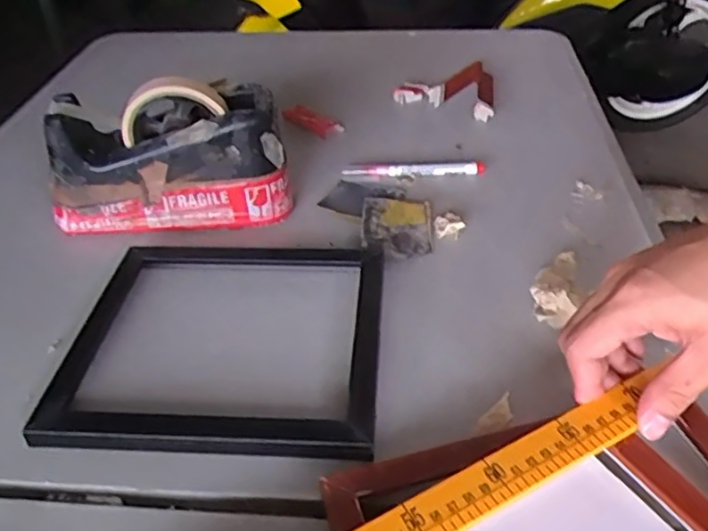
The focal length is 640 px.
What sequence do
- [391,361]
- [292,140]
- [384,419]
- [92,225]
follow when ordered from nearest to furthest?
[384,419], [391,361], [92,225], [292,140]

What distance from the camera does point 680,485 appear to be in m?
0.338

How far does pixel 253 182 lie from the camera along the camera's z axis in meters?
0.548

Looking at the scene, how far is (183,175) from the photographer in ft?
1.761

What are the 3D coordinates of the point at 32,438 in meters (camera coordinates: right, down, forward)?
(-0.197, 0.106, 0.390)

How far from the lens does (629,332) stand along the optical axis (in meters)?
0.329

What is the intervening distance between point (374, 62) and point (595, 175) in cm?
38.1

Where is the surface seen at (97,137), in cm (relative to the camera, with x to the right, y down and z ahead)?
(-21.8, -10.9, 54.2)

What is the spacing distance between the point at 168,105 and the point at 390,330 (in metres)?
0.267

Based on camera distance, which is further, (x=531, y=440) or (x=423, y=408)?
(x=423, y=408)

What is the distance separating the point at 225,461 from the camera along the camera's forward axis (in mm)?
384

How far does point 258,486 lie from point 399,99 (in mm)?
519

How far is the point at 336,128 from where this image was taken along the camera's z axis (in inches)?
27.68

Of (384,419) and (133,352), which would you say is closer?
(384,419)

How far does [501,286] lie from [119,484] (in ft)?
1.006

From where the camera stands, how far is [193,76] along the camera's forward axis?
41.11 inches

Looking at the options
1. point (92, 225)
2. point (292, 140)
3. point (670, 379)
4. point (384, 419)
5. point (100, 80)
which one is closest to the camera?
point (670, 379)

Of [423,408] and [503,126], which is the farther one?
[503,126]

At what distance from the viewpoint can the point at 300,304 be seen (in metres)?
0.500

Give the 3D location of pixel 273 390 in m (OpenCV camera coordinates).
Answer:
(-0.054, 0.083, 0.425)

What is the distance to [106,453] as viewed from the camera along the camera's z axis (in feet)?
1.277

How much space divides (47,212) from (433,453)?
1.328 ft

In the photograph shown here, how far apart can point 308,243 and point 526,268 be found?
0.602 ft
